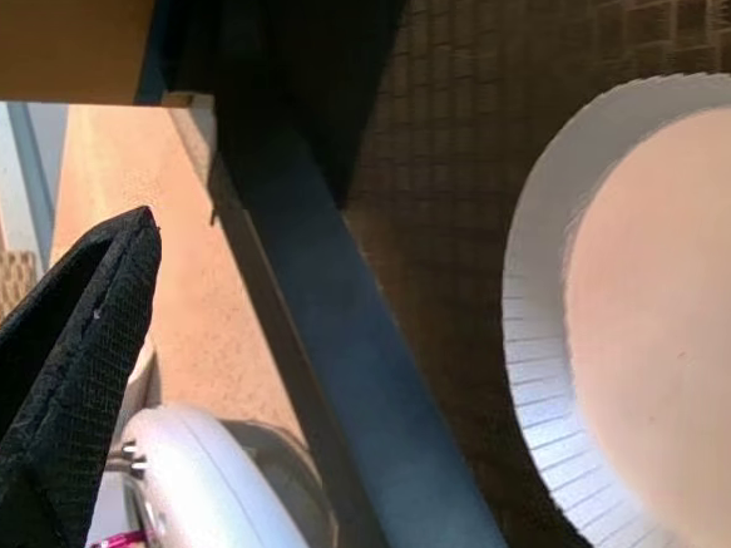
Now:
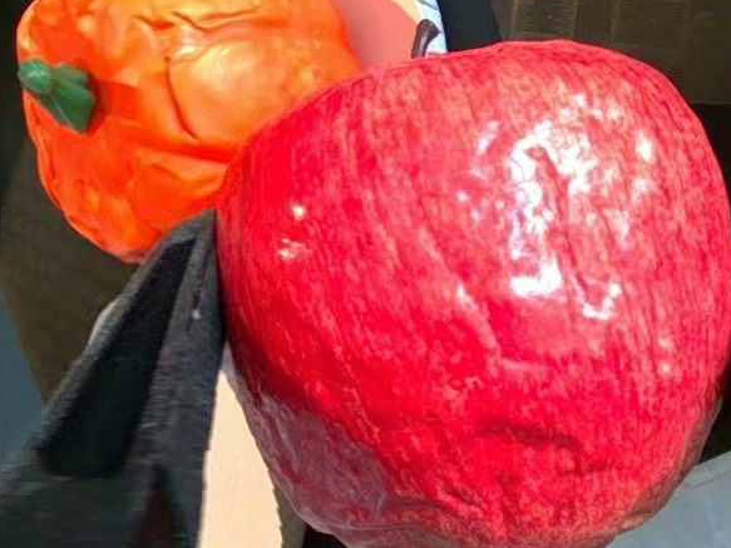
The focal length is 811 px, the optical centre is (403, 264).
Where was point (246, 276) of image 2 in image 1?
out of view
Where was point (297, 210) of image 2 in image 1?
out of view
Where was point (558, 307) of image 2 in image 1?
out of view
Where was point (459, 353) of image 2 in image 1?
out of view
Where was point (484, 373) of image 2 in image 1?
out of view
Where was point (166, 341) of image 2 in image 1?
on the gripper
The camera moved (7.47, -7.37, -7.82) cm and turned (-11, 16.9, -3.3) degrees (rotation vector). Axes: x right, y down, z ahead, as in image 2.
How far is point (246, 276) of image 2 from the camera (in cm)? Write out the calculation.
In image 1: out of view, so can't triangulate
Depth ≈ 9.6 cm
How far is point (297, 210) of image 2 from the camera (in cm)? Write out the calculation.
In image 1: out of view, so can't triangulate
Depth ≈ 9.2 cm
